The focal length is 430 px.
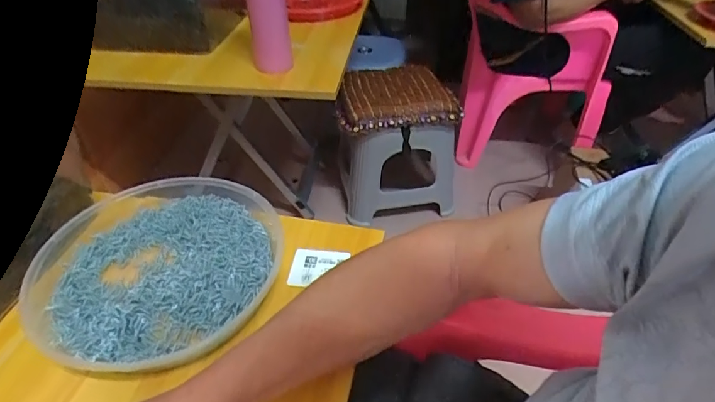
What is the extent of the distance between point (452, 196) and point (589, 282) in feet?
3.452

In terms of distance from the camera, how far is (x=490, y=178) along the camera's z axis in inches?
53.63

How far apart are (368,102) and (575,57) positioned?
564 mm

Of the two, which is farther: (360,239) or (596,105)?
(596,105)

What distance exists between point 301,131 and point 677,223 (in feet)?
3.667

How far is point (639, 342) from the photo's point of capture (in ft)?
0.813

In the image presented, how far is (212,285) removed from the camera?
411mm

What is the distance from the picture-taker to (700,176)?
228 millimetres

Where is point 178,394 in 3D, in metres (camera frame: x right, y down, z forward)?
(-0.111, 0.120, 0.270)

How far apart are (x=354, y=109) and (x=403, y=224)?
375 millimetres

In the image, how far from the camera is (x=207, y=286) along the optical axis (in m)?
0.411

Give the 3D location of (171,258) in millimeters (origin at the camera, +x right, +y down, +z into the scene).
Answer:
(-192, 60, 452)

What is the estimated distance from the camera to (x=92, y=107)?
40.56 inches

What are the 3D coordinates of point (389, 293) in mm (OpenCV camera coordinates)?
(25, 71, 336)

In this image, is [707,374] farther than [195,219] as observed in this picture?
No

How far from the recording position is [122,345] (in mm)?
368

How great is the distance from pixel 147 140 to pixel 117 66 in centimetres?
23.0

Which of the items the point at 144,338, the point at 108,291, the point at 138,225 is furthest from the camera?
the point at 138,225

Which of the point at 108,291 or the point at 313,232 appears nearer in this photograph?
the point at 108,291

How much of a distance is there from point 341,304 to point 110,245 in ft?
0.935

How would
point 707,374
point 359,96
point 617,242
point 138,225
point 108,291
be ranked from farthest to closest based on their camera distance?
point 359,96 > point 138,225 > point 108,291 > point 617,242 > point 707,374

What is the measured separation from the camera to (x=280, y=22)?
742mm

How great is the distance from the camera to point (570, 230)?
0.923 feet
